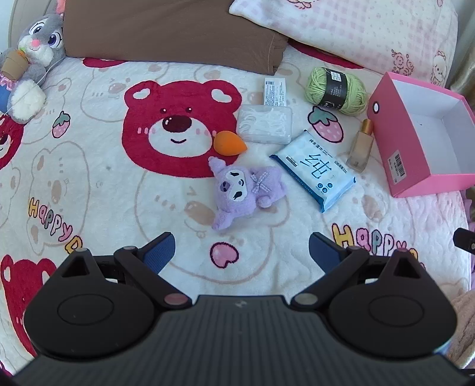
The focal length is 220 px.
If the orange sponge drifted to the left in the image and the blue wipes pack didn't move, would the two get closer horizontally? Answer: no
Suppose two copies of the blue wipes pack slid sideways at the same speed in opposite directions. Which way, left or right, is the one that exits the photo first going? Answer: right
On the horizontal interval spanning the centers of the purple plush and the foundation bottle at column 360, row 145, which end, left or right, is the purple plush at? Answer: left
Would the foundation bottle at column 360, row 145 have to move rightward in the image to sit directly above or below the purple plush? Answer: no
